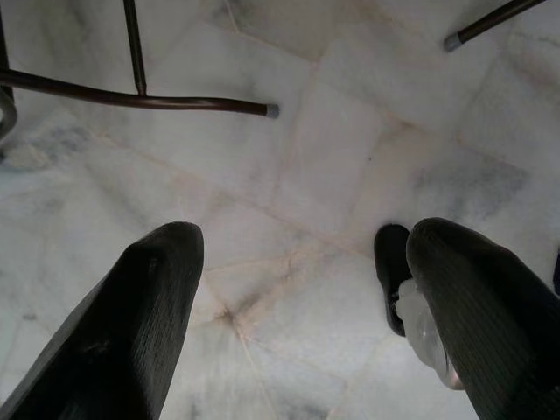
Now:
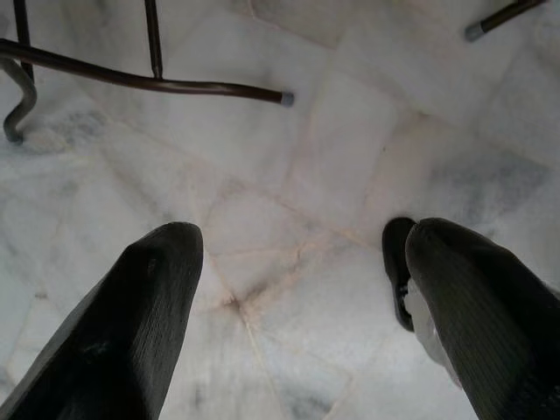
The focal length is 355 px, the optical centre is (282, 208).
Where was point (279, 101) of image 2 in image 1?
[264, 113]
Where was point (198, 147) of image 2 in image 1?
[185, 161]
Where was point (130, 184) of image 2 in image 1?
[117, 200]
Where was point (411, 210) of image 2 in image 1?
[399, 217]
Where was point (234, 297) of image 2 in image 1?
[227, 310]
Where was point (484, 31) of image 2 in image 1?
[461, 41]
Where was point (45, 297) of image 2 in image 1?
[34, 318]
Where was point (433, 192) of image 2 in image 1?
[419, 199]
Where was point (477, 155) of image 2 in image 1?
[459, 161]
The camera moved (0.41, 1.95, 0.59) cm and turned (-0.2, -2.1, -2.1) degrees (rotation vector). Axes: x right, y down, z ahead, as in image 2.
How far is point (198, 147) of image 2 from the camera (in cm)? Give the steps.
Same point in image 1: (185, 161)
Lens distortion: small
Corrected for the turn = (185, 161) rotated by (0.2, 2.1, 2.1) degrees = (201, 157)
Shift in y = 157 - 147 = 10 px
Pixels from centre = 157 - 208 = -51 px
Depth = (focal length * move down - pixels from centre * move ahead) / shift = (355 * 1.95 - (-51) * 0.59) / 10 = (692.25 - (-30.09)) / 10 = 722.34 / 10 = 72.2 cm
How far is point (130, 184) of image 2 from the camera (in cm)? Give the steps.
Same point in image 1: (117, 200)
Lens distortion: small
Corrected for the turn = (117, 200) rotated by (0.2, 2.1, 2.1) degrees = (133, 193)
Shift in y = 193 - 184 = 9 px, too small to triangulate
Estimated depth ~ 76.7 cm
